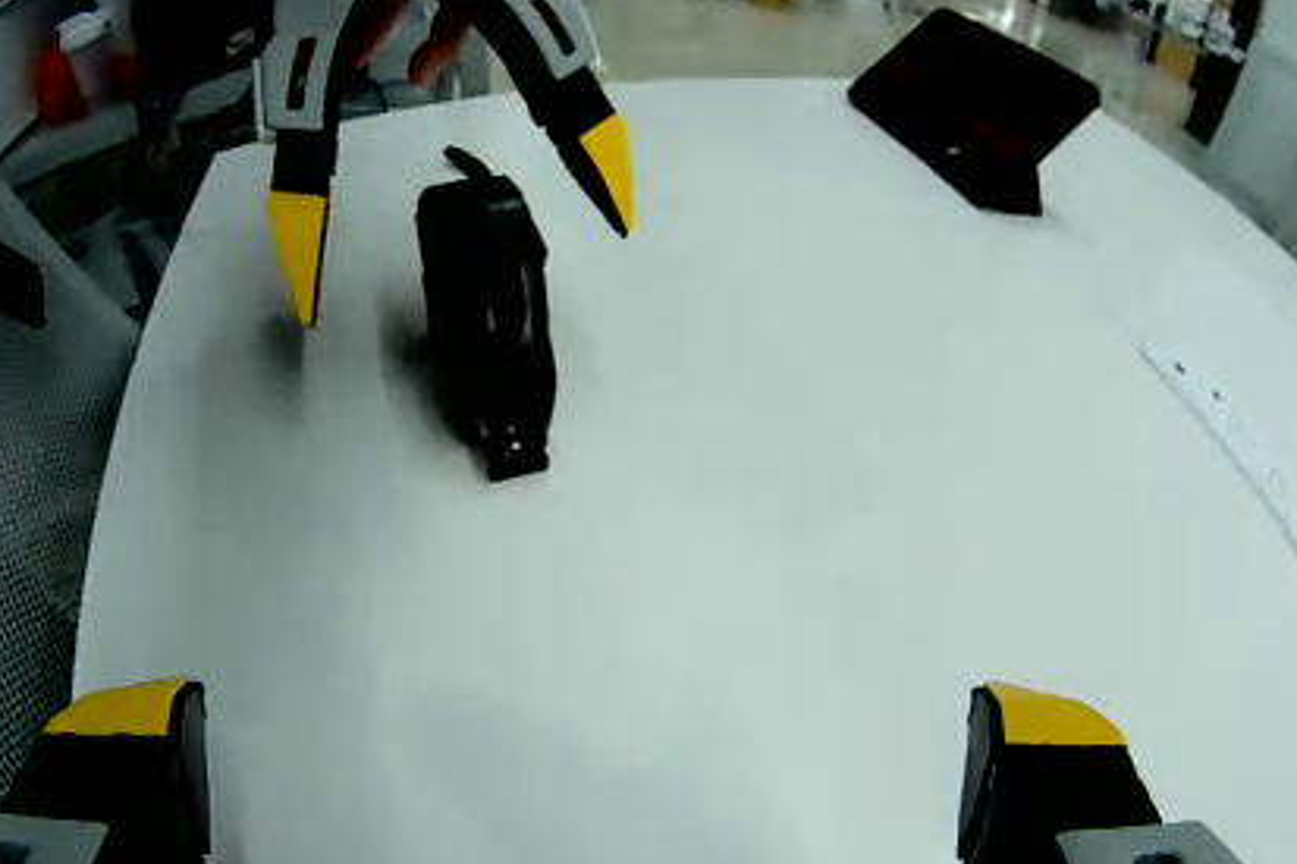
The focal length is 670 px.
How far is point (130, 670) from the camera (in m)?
0.180
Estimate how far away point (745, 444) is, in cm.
26.4
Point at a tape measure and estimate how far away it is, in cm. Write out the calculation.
Location: (488, 322)
Endpoints: (429, 319), (548, 306)
Size in pixels = √((548 − 429)² + (319 − 306)²) = 120 px
Real size ≈ 4.6 cm
Depth = focal length × real size ÷ size in pixels = 670 × 4.6 ÷ 120 = 25.7 cm
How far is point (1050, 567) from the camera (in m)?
0.210
